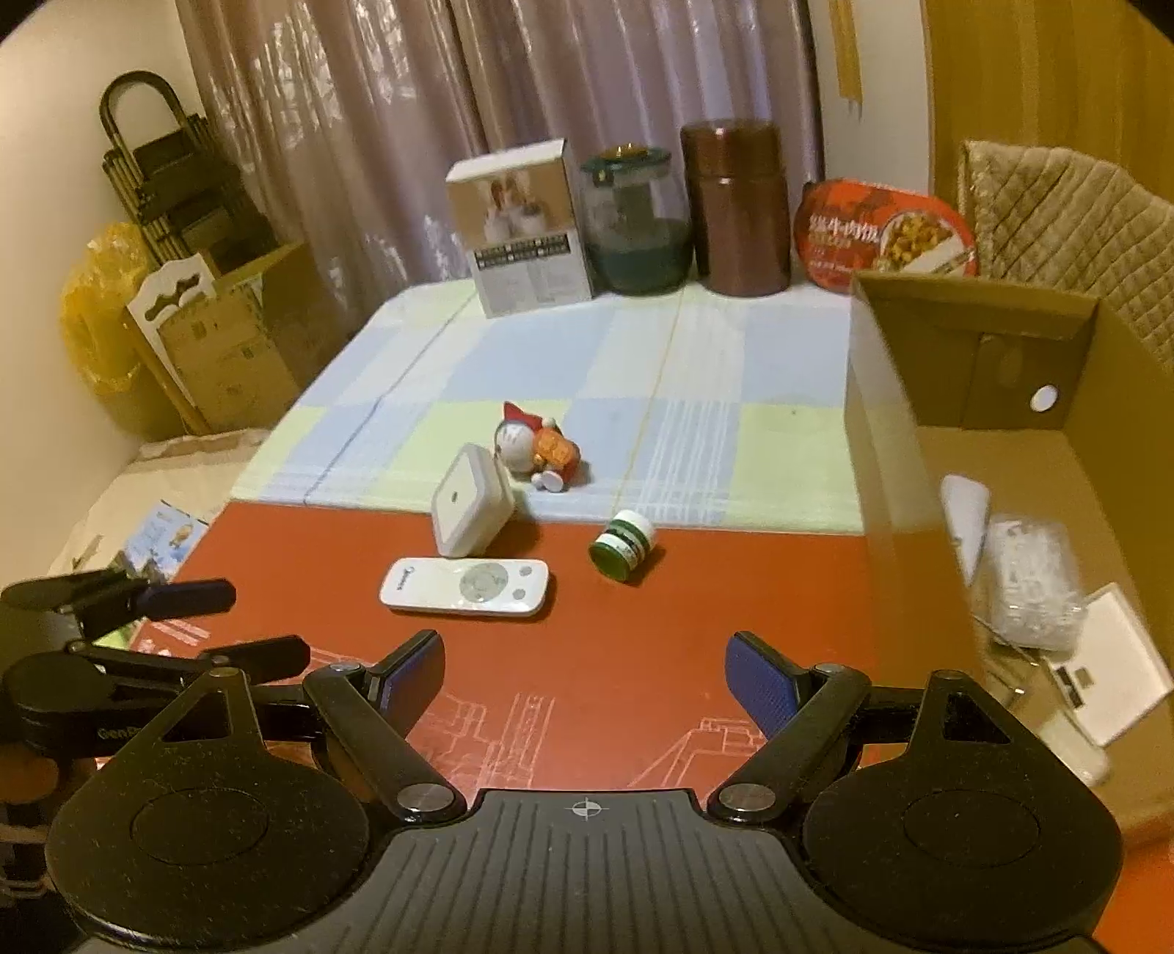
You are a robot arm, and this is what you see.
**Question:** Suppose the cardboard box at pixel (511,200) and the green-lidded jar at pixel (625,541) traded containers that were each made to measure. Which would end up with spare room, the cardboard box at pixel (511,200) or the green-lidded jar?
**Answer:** The green-lidded jar

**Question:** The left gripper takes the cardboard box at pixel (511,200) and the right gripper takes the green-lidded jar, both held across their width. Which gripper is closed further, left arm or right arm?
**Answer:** Right arm

